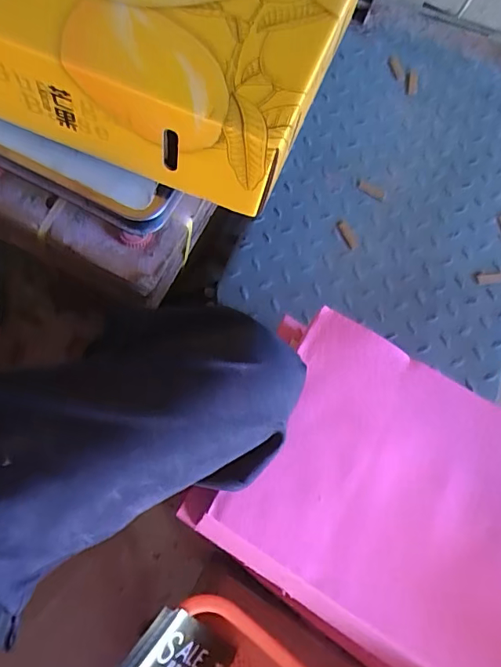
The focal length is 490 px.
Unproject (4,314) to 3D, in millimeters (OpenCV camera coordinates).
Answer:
(-418, -32, 780)

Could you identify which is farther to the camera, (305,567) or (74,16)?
(305,567)

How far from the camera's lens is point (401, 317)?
72.3 centimetres

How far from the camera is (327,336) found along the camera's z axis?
546mm

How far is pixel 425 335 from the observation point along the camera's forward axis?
0.72 meters

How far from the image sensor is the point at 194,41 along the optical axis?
40.5 centimetres

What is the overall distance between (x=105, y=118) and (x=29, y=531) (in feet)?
1.18

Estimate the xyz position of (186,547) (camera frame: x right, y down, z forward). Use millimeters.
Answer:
(-97, 306, 727)

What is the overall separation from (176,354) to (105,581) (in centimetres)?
79.4

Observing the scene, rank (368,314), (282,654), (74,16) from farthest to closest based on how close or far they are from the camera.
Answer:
1. (368,314)
2. (282,654)
3. (74,16)

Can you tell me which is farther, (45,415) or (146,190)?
(146,190)

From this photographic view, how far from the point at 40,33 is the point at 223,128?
18.2 centimetres

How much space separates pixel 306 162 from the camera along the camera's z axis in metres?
0.76

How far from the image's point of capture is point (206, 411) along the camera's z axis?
379mm

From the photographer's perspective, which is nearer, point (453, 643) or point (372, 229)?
point (453, 643)

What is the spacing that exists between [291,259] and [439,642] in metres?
0.46

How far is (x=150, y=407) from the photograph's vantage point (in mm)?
381

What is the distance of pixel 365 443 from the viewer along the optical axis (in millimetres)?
522

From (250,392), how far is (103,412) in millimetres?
118

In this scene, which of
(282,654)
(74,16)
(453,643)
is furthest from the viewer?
(282,654)

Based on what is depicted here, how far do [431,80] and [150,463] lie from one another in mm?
792

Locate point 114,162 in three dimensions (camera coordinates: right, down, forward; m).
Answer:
(-0.143, -0.180, 0.484)

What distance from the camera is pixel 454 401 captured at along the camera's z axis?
540mm
